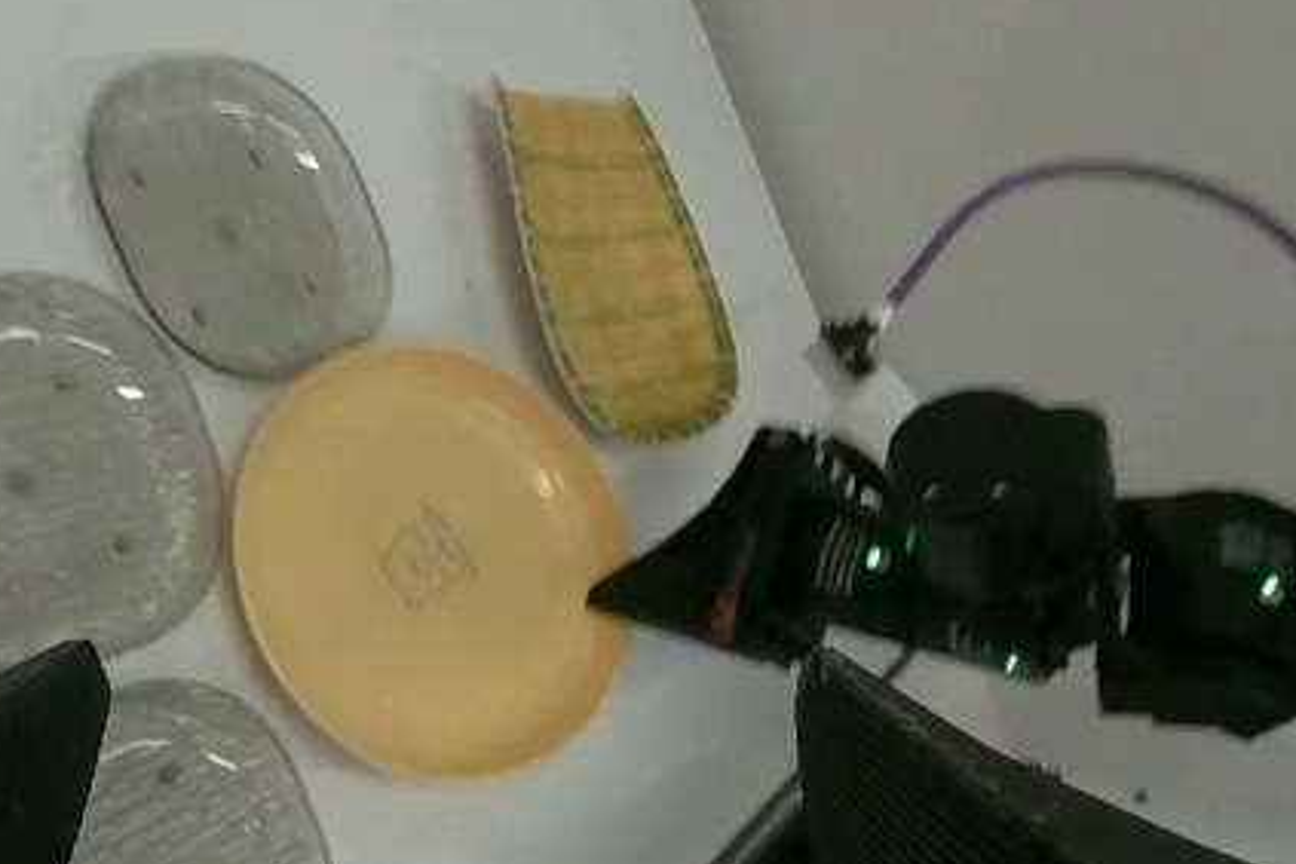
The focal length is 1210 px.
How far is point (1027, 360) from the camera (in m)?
0.835
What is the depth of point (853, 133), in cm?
85.2
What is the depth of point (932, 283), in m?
0.856
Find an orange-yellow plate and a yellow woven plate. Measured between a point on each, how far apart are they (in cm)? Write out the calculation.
Orange-yellow plate: pixel (424, 519), depth ≈ 56.3 cm
Yellow woven plate: pixel (623, 286), depth ≈ 71.2 cm
Difference in the image plane ≈ 17.7 cm
Depth difference = 71.2 - 56.3 = 14.9 cm
Total distance = √(difference in the image plane² + depth difference²) = √(17.7² + 14.9²) = 23.1 cm
